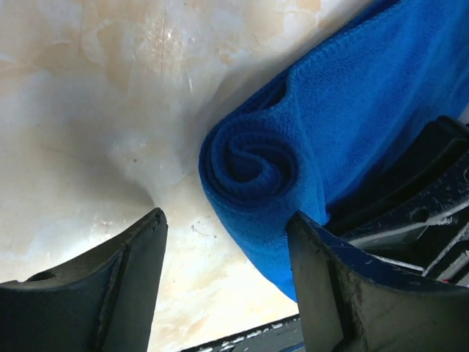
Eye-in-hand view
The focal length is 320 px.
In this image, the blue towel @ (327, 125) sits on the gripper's right.
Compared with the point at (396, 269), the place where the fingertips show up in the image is higher.
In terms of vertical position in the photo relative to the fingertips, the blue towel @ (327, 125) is further up.
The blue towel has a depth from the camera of 17 cm.
